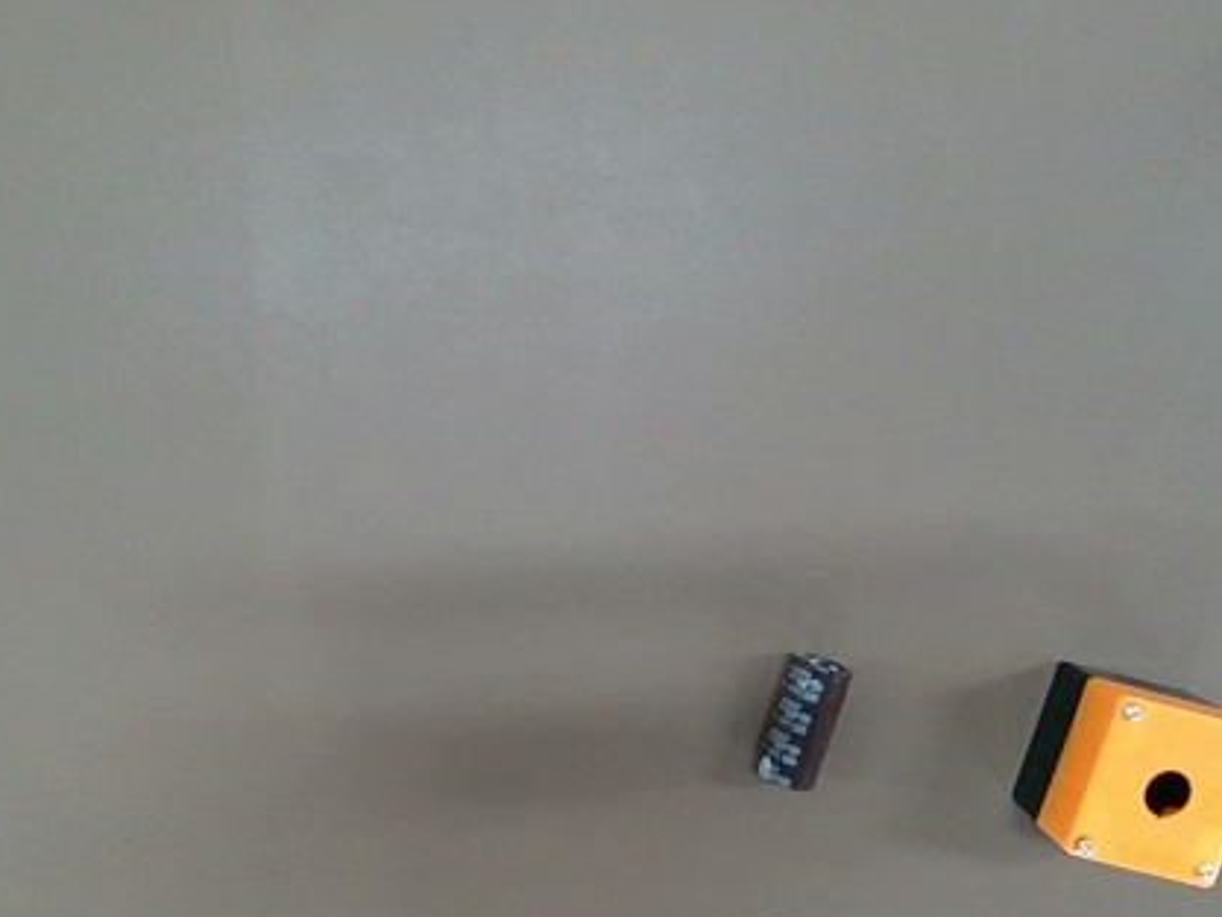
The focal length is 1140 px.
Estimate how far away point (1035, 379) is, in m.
0.534
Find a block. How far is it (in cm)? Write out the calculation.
Pixel: (1141, 771)
Edge pixels: (1109, 864), (1169, 689)
Size in the image = sqrt((1169 - 1109)^2 + (864 - 689)^2) = 185 px
Real size ≈ 8.4 cm
Distance from the camera = focal length * real size / size in the image = 1140 * 8.4 / 185 = 51.8 cm
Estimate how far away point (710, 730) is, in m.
0.569
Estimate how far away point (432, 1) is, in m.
0.502
